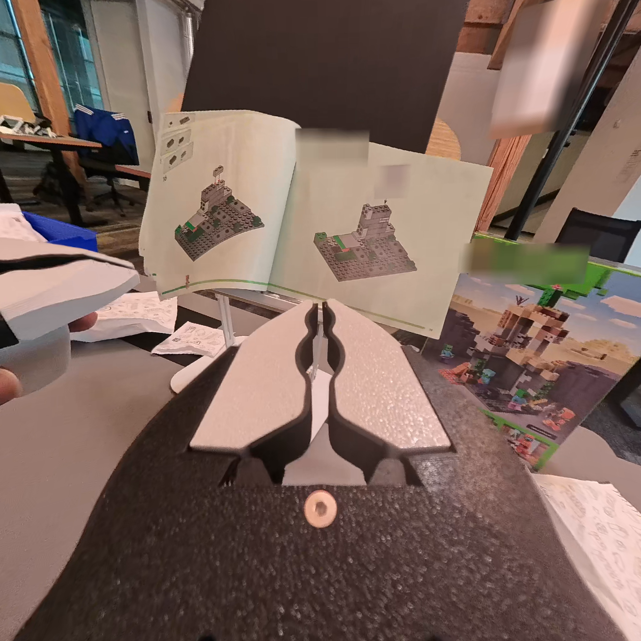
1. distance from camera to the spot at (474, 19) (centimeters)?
approximately 436.0cm
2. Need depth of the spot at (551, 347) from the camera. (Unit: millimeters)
approximately 306mm
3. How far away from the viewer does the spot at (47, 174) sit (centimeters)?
approximately 316.9cm
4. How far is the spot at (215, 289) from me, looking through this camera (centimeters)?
approximately 31.3cm
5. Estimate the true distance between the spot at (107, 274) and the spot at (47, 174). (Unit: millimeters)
approximately 4675mm
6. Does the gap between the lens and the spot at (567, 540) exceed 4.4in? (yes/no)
yes
